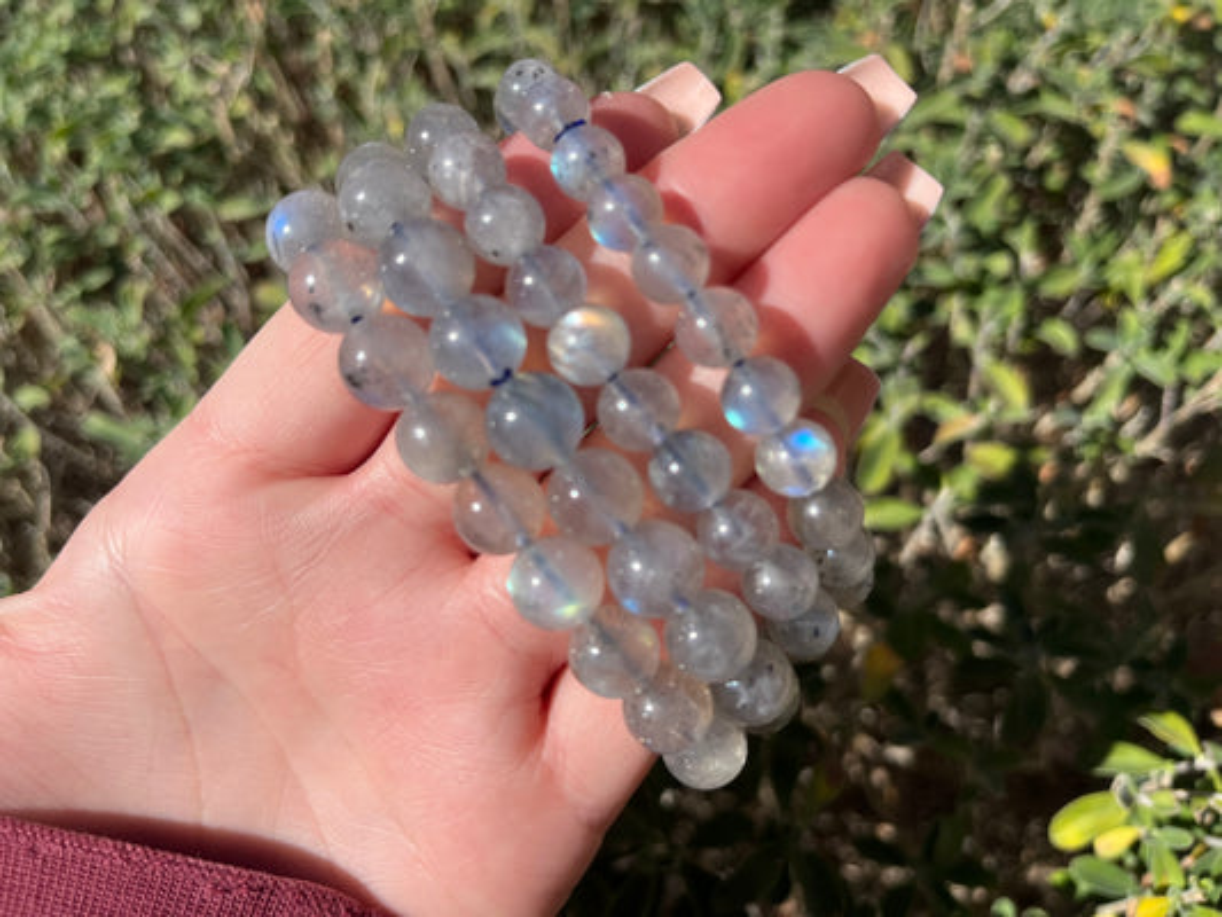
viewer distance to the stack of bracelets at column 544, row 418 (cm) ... 18
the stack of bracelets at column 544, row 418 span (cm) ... 7
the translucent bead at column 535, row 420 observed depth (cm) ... 18
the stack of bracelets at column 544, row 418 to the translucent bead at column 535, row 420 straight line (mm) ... 1
